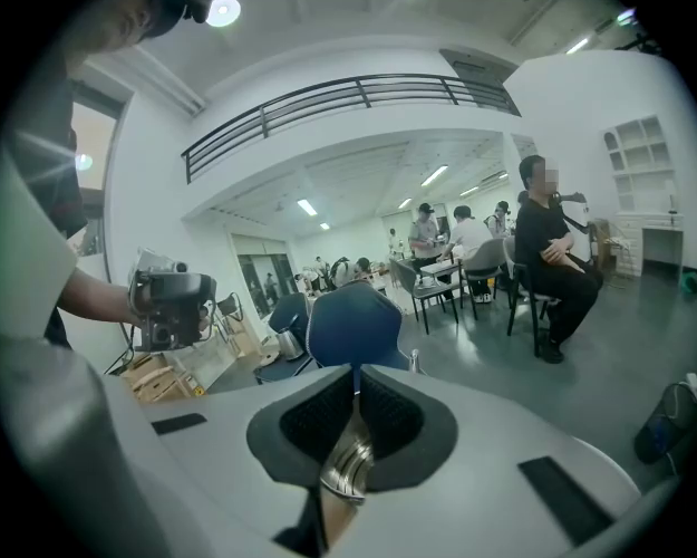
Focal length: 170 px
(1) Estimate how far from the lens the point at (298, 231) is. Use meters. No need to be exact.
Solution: 6.3 metres
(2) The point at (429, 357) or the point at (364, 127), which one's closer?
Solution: the point at (429, 357)
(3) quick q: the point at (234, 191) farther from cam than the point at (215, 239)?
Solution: no
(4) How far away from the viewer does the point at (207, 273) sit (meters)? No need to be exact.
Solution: 2.6 metres
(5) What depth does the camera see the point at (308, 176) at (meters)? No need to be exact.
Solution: 2.9 metres
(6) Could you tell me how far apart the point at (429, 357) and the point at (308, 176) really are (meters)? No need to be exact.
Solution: 3.4 metres
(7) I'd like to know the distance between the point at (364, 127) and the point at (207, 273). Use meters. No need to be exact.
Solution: 3.6 metres
